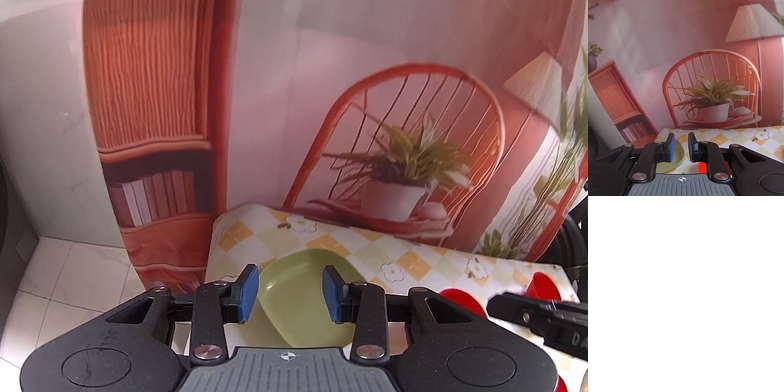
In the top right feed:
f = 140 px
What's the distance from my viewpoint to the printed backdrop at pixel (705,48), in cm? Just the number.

45.3

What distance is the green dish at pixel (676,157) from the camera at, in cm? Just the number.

48.3

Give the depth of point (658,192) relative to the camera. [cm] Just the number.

4.5

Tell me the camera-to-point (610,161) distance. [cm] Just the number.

6.7

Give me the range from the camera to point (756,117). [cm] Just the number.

58.3

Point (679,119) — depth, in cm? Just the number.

66.4

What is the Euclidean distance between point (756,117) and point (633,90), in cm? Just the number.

57.5

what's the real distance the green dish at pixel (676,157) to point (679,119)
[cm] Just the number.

21.5

